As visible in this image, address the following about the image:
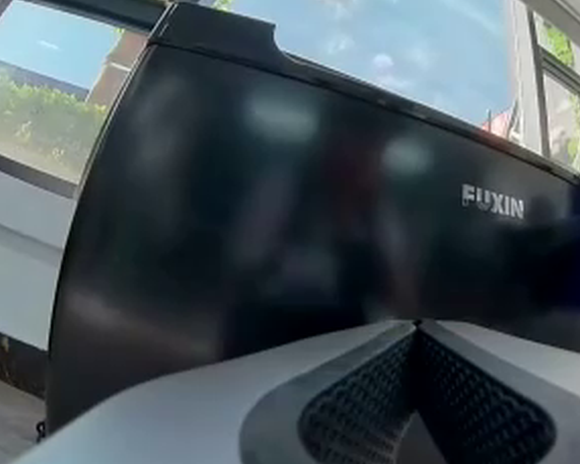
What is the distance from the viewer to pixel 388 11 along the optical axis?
1.172m

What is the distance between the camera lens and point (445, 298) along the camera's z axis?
0.472 ft

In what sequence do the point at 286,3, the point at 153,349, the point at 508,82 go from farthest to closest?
the point at 508,82 > the point at 286,3 > the point at 153,349

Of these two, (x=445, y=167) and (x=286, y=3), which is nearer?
(x=445, y=167)

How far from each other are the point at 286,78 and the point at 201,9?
0.210 ft

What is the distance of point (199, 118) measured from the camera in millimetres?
141

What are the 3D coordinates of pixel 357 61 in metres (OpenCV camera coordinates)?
(0.242, -0.703, 1.130)

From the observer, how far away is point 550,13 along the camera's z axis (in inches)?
48.23

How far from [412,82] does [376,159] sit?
4.259 ft

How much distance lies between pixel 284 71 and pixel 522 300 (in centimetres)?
18.1

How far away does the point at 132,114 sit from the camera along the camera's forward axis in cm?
13.9

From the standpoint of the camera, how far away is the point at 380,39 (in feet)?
3.796

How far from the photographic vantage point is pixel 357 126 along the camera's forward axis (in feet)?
0.477

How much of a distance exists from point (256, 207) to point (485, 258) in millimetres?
121

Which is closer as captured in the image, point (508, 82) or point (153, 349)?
point (153, 349)

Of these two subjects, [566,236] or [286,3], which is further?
[286,3]

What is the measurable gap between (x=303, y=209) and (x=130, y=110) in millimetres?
92

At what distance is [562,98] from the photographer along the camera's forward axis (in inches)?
54.52

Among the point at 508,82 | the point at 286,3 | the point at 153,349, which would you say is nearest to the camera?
the point at 153,349

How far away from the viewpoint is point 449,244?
147 millimetres

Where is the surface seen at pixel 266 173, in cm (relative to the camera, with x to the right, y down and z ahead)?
(-1.1, -2.6, 14.1)

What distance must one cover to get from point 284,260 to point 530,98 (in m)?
1.778

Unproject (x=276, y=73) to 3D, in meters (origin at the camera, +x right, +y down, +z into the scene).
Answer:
(-0.010, -0.077, 0.144)
